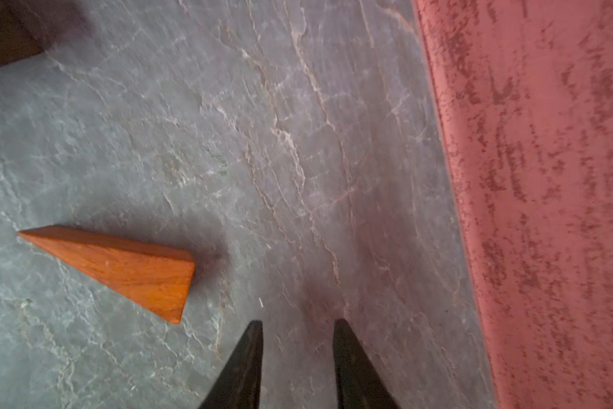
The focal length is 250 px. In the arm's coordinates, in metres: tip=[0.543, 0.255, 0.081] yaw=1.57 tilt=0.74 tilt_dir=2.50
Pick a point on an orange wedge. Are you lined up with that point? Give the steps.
Orange wedge: pixel (118, 271)
Where the gripper would land if it went straight down: (247, 296)
Offset right in the picture ≈ -0.062 m
Offset up in the picture ≈ 0.023 m
Picture right, in the arm's axes = (cos(yaw), sin(yaw)) = (cos(1.57), sin(1.57)) = (0.001, 1.000)
Picture up, in the arm's axes = (-sin(yaw), cos(yaw)) = (-1.000, 0.001)
Move = offset right · picture right + offset up · picture up = -0.062 · (0.001, 1.000) + 0.023 · (-1.000, 0.001) = (-0.023, -0.062) m
Goal = tip + move = (0.543, 0.255) + (-0.023, -0.062) = (0.520, 0.193) m
Length of the move = √((-0.023)² + (-0.062)²) = 0.066 m
Lined up (within 0.02 m)? 0.066 ≥ 0.02, so no
